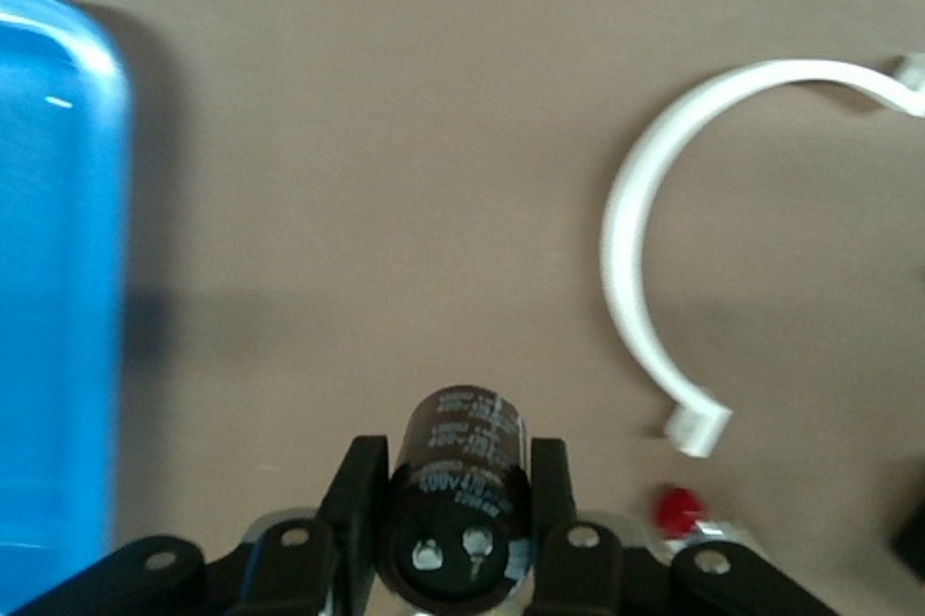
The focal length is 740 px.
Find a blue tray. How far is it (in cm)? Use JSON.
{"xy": [8, 88], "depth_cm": 29.1}
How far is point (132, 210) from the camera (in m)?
0.305
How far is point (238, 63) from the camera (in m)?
0.298
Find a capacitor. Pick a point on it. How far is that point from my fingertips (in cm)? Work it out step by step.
Where the fingertips would meet: at (456, 507), depth ≈ 16.4 cm
Capacitor: at (452, 554), depth ≈ 13.5 cm
Forward = object depth - fingertip depth = 13.5 - 16.4 = -2.9 cm
Right of the fingertips ≈ 0.1 cm
Down from the fingertips ≈ -0.2 cm
Total distance = √(forward² + right² + down²) = √((-2.9)² + 0.1² + (-0.2)²) = 2.9 cm
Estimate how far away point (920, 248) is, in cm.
33.4
